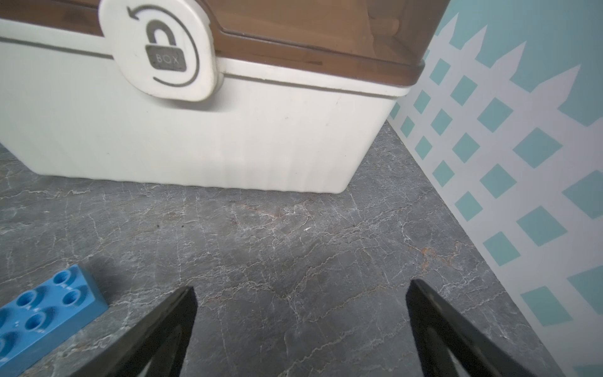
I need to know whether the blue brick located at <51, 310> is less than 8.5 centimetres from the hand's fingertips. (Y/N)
N
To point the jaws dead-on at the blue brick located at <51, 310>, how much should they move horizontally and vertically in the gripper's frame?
15.0 centimetres to the left and 3.5 centimetres down
